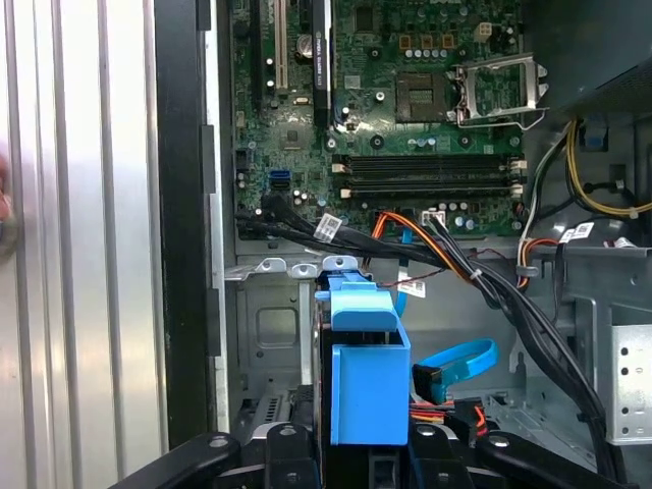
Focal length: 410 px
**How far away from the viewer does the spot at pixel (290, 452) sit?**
Close to 10.1 centimeters.

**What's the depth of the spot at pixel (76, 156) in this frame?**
The depth is 35.3 centimeters.

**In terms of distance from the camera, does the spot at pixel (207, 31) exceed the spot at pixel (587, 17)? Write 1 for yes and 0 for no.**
0

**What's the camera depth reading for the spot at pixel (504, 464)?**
It's roughly 10.3 centimeters from the lens.

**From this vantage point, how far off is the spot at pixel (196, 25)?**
It's about 18.2 centimeters away.

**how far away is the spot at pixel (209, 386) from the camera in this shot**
18.6 centimeters or so.

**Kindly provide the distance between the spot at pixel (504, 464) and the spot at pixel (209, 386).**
The distance is about 13.0 centimeters.

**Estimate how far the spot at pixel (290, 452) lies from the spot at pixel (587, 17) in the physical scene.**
That's roughly 32.5 centimeters.

